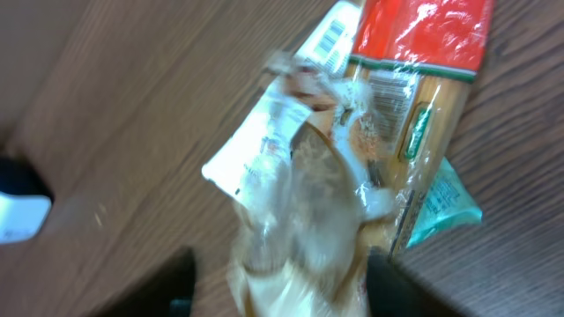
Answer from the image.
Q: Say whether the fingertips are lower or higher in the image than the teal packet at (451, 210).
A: Lower.
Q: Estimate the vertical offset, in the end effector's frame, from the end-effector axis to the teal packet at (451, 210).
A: Down: 3.9 centimetres.
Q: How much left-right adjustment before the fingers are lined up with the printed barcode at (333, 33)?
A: Right: 3.7 centimetres.
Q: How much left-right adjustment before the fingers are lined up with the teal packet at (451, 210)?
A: Right: 11.3 centimetres.
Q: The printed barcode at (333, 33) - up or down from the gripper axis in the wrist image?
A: Up.
